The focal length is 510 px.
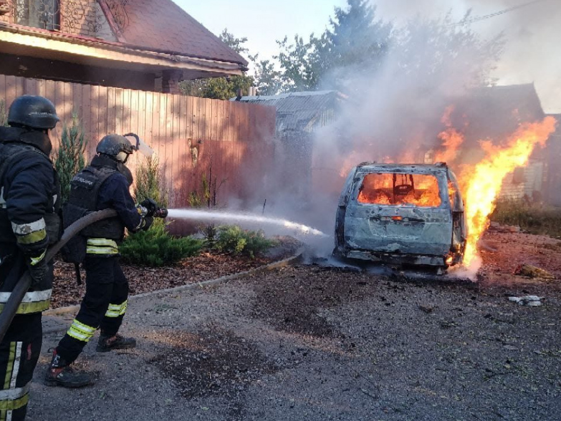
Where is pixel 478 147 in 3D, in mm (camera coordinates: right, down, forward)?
(6329, -2021, 16672)

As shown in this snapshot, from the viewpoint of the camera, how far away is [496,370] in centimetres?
454

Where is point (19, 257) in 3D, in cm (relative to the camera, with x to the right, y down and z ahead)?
(-157, 28, 294)

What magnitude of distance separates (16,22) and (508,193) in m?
21.5

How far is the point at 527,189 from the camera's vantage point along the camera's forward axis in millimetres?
26035

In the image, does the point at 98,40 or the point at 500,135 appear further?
the point at 500,135

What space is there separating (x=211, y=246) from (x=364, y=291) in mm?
3078

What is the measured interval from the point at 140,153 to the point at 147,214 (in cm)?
547

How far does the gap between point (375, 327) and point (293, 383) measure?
173 cm

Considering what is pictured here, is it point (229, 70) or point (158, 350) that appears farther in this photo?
point (229, 70)

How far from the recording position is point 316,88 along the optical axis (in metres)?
42.7

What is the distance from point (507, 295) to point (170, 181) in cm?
665

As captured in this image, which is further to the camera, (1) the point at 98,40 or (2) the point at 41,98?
(1) the point at 98,40

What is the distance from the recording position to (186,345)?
473 cm

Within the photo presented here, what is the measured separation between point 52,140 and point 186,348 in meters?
5.59

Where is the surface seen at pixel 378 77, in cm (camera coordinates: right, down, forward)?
(382, -522, 2008)

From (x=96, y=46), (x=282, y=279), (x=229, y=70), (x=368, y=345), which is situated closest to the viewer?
(x=368, y=345)

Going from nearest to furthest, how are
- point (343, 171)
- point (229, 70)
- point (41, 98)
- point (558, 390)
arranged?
point (41, 98) → point (558, 390) → point (229, 70) → point (343, 171)

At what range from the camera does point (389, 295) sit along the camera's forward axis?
22.3ft

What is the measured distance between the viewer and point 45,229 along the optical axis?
9.39 ft

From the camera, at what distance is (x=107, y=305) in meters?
4.10

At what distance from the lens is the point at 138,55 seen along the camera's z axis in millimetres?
11703

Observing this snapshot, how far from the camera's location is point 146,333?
4.98 m
